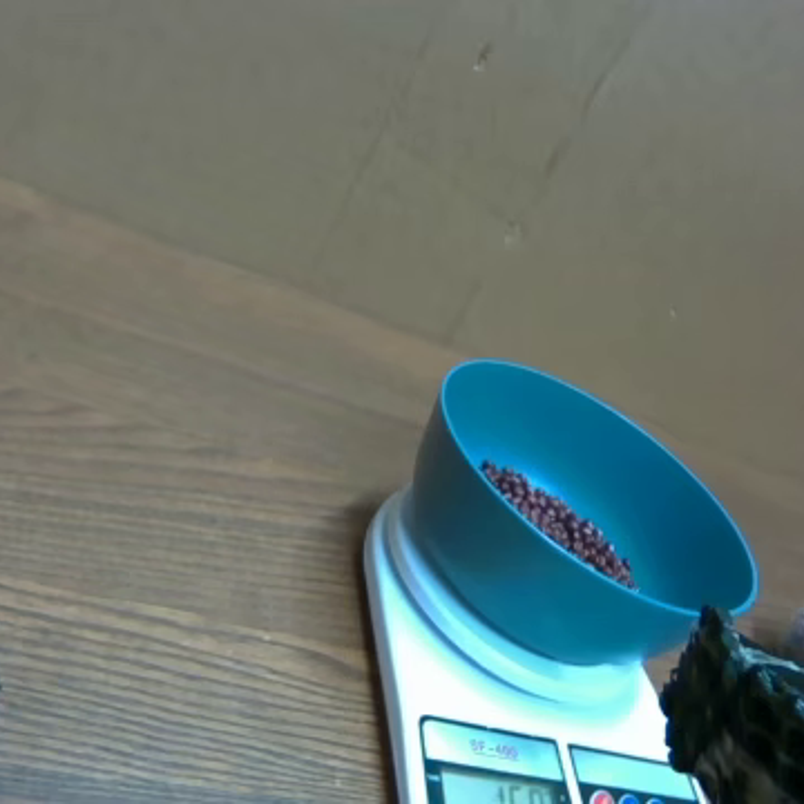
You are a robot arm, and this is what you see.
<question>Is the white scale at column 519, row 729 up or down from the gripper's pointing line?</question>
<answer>Down.</answer>
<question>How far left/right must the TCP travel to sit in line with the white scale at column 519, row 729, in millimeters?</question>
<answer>Right: 73 millimeters.</answer>
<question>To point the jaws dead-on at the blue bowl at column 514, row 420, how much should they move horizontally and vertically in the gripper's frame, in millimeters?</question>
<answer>Right: 96 millimeters / down: 120 millimeters.</answer>
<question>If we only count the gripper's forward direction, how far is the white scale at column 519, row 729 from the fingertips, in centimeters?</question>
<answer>Around 14.3 centimeters.</answer>
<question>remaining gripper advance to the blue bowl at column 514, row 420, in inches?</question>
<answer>Around 11.8 inches.</answer>
